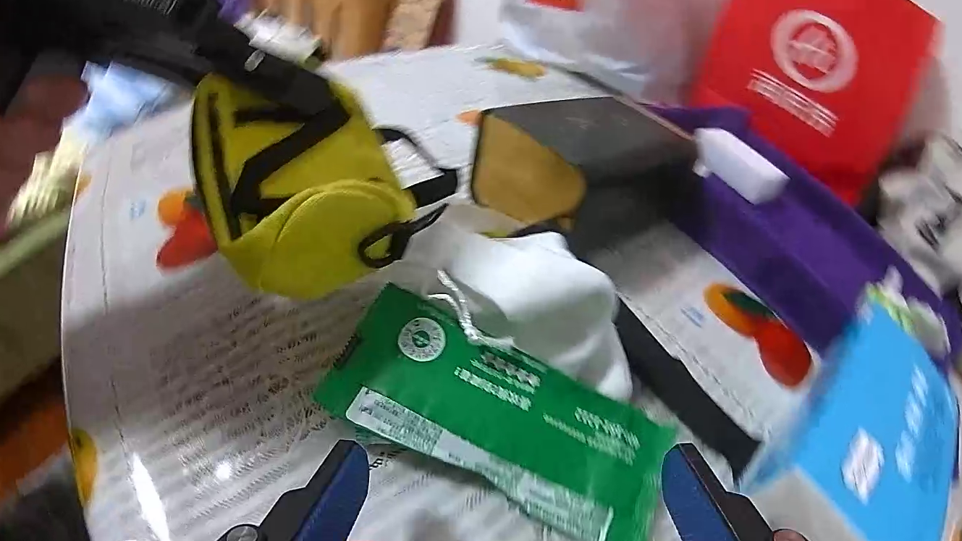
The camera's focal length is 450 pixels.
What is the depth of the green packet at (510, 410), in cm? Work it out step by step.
Real size ≈ 4.5 cm
Opposite edges: (478, 473), (536, 360)
Size in pixels = √((536 - 478)² + (473 - 360)²) = 127 px
Distance from the camera = focal length × real size / size in pixels = 450 × 4.5 / 127 = 15.9 cm
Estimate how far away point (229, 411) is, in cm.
14.3
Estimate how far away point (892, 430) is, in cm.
12.6
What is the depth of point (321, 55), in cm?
95.7
